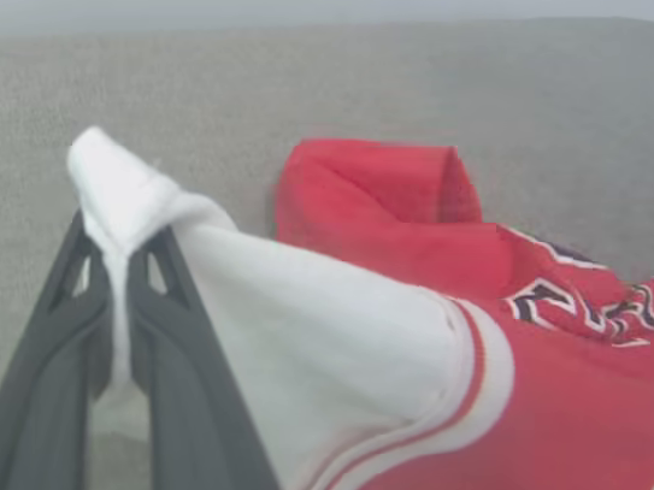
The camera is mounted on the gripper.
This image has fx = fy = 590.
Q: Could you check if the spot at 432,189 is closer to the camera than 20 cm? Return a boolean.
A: false
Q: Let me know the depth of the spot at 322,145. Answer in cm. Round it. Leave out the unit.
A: 33
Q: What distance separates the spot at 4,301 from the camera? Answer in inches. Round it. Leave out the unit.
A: 9
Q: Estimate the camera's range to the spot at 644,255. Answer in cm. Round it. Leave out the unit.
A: 40
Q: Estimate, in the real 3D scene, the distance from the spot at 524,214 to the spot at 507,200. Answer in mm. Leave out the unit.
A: 12
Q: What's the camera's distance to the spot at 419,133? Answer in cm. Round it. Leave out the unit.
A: 41
